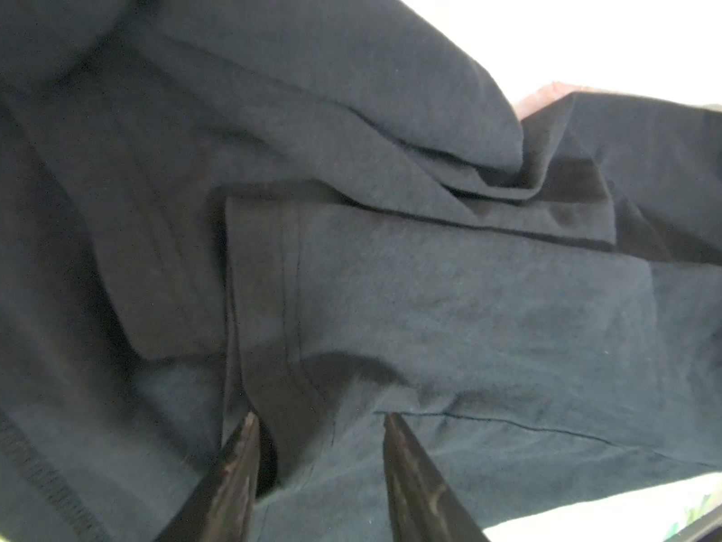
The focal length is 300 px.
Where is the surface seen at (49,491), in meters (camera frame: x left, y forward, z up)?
(0.111, 0.097, -0.074)

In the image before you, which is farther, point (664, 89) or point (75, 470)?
point (664, 89)

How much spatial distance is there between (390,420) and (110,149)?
11.8cm

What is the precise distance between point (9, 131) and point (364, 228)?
4.51 inches

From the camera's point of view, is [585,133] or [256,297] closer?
[256,297]

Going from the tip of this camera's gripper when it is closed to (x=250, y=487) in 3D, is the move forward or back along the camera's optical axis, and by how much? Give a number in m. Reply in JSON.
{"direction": "back", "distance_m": 0.029}

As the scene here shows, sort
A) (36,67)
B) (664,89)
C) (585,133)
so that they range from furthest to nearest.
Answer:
1. (664,89)
2. (585,133)
3. (36,67)

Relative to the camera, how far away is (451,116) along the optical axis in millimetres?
118

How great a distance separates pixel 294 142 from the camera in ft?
0.325

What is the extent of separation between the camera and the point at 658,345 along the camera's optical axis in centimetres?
20.3

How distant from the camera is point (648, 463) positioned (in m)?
0.220

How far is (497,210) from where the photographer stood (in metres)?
0.139

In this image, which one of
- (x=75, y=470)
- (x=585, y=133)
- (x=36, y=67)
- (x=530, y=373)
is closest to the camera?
(x=36, y=67)

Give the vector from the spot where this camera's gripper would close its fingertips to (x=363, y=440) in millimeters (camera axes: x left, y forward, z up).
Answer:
(-13, 38, -19)

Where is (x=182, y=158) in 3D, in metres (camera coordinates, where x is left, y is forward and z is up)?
(0.060, 0.095, 0.036)

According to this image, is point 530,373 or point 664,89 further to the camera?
point 664,89

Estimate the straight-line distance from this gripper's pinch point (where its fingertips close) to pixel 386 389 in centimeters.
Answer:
4.2

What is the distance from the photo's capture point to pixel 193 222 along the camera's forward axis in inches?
3.90

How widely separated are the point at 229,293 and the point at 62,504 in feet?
0.308

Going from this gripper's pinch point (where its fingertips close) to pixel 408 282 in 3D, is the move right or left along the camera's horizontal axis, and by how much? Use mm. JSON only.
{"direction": "right", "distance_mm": 31}

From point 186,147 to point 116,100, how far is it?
24 mm

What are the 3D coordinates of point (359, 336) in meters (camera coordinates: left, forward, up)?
(0.001, 0.123, -0.024)

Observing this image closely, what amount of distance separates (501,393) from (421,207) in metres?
0.098

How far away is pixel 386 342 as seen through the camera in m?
0.128

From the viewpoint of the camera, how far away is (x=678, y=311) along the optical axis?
0.210 metres

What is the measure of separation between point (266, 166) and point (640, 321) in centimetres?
21.4

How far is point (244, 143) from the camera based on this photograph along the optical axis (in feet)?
0.329
